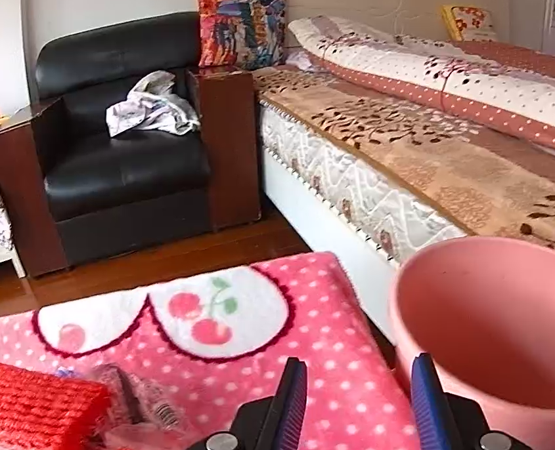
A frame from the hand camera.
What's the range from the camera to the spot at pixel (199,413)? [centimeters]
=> 25.3 cm.
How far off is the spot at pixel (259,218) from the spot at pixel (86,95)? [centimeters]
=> My estimate is 89.3 cm.
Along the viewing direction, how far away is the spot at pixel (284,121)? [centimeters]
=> It's roughly 114.0 cm from the lens.
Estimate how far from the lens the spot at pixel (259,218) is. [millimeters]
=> Its depth is about 1456 mm.
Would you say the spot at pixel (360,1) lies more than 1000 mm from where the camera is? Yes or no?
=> Yes
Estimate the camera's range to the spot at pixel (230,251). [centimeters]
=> Around 132.5 cm.
